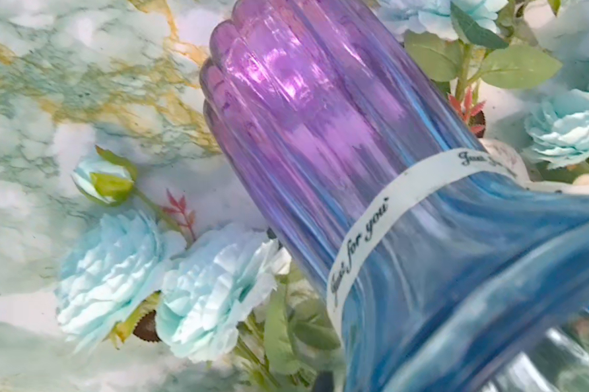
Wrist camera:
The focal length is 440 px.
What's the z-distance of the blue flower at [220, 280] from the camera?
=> about 227 mm
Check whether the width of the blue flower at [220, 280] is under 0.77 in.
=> no
